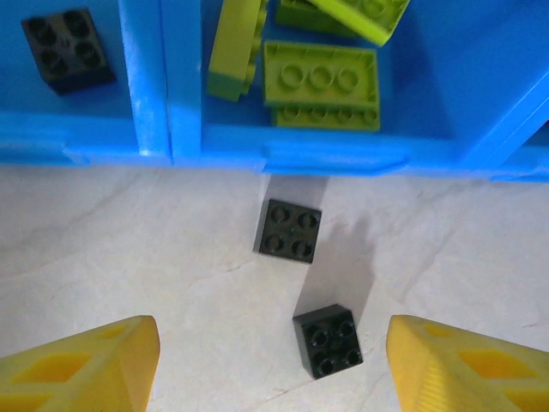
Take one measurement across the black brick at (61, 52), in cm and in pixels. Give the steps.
True span ≈ 3.2 cm
Edge pixels: (36, 63), (98, 38)
Span in pixels = √((98 - 36)² + (63 - 38)²) = 67 px
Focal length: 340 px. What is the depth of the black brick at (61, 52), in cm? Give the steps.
Distance = focal length × true span / span in pixels = 340 × 3.2 / 67 = 16.2 cm
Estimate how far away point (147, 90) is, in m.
0.108
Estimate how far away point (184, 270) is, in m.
0.192
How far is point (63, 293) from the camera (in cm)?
17.8
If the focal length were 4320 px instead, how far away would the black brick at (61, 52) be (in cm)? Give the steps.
Distance = focal length × true span / span in pixels = 4320 × 3.2 / 67 = 206.3 cm
